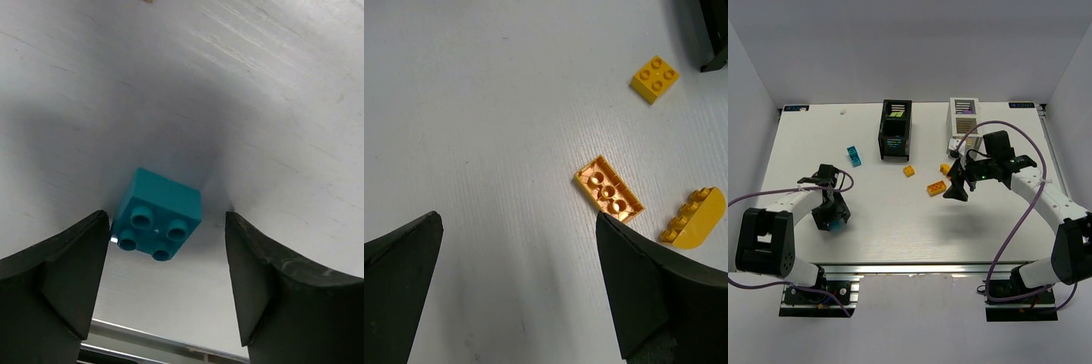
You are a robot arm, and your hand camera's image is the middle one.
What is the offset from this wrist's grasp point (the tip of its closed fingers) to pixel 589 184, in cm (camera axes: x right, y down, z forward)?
(5.4, -1.6, 13.4)

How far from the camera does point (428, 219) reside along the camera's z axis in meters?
0.130

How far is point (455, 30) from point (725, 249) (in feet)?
1.187

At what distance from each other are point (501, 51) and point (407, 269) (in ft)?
0.926

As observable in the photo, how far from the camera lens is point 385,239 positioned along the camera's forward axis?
0.335 ft

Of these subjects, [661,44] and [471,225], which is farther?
[661,44]

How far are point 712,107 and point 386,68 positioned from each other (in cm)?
35.4

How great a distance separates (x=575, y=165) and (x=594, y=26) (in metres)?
0.157

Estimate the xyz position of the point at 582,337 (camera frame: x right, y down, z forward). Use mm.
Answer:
(34, 144, 275)

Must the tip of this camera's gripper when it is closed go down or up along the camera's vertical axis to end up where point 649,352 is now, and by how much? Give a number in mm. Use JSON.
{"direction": "down", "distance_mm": 30}

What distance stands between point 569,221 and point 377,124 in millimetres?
235

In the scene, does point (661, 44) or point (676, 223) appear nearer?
point (676, 223)

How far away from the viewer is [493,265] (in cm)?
28.9

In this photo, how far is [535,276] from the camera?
285 millimetres

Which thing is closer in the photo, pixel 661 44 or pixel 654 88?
pixel 654 88

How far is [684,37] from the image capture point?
319 mm

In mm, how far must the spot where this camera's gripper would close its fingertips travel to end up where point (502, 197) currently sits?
154

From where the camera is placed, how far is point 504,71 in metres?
0.322

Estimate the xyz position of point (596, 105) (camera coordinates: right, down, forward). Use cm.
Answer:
(5.2, -7.9, 31.1)

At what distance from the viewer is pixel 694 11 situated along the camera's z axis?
323 millimetres

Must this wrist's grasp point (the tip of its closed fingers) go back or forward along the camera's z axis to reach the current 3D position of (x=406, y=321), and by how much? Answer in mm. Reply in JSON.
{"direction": "back", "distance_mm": 44}

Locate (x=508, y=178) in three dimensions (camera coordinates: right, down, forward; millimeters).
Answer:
(-38, -4, 302)

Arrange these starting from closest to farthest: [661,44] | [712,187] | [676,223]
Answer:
[676,223]
[712,187]
[661,44]

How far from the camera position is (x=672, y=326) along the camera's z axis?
0.236ft

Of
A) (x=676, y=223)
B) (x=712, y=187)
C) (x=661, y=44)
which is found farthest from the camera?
(x=661, y=44)

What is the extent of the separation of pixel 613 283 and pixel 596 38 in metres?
0.282

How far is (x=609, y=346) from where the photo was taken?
272 mm
